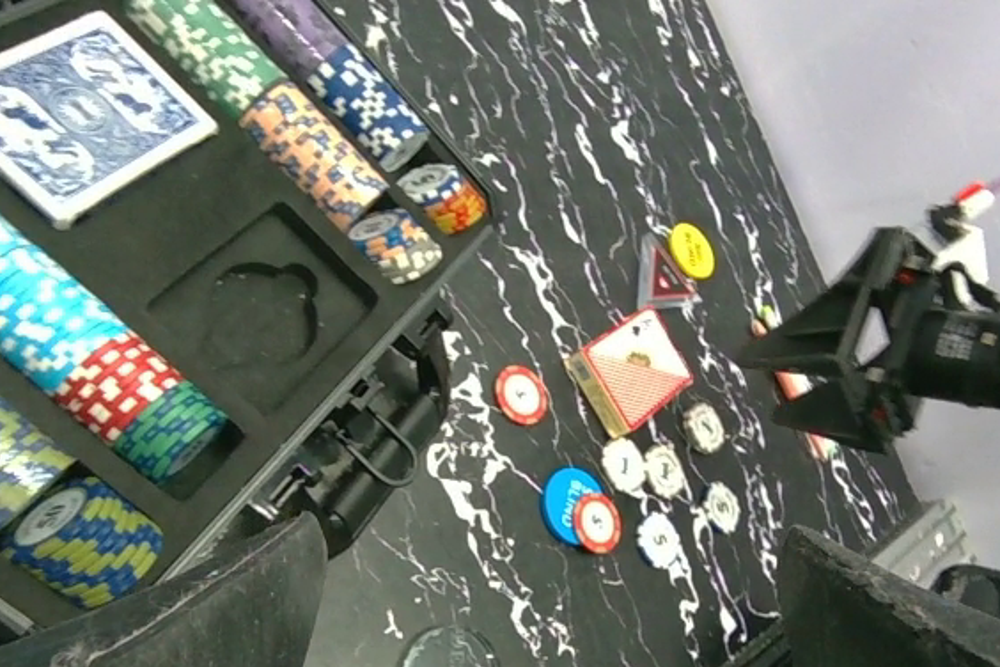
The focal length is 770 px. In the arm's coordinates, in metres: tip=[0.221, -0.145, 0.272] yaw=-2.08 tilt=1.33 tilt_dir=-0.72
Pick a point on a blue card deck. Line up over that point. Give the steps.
Blue card deck: at (70, 110)
Where the gripper would land: (178, 641)
Gap right in the picture ~ -0.092 m
Gap up in the picture ~ 0.200 m
Picture right, in the arm's axes = (cos(yaw), sin(yaw)) = (cos(-2.08), sin(-2.08)) = (-0.487, -0.873)
Picture up, in the arm's axes = (-sin(yaw), cos(yaw)) = (0.873, -0.487)
Move = gap right * picture right + gap up * picture up = -0.092 * (-0.487, -0.873) + 0.200 * (0.873, -0.487) = (0.219, -0.017) m
Goal = tip + move = (0.221, -0.145) + (0.219, -0.017) = (0.440, -0.162) m
Distance to move = sqrt(0.219**2 + (-0.017)**2) = 0.220 m
Already lined up (within 0.02 m)? 0.220 >= 0.02, so no
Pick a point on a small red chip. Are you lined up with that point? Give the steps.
Small red chip: at (598, 518)
Where the gripper would land: (178, 641)
Gap right in the picture ~ 0.238 m
Gap up in the picture ~ 0.094 m
Picture right, in the arm's axes = (cos(yaw), sin(yaw)) = (cos(-2.08), sin(-2.08)) = (-0.487, -0.873)
Picture up, in the arm's axes = (-sin(yaw), cos(yaw)) = (0.873, -0.487)
Move = gap right * picture right + gap up * picture up = 0.238 * (-0.487, -0.873) + 0.094 * (0.873, -0.487) = (-0.034, -0.254) m
Goal = tip + move = (0.221, -0.145) + (-0.034, -0.254) = (0.187, -0.399) m
Distance to move = sqrt((-0.034)**2 + (-0.254)**2) = 0.256 m
Lined up (within 0.02 m)? 0.256 >= 0.02, so no
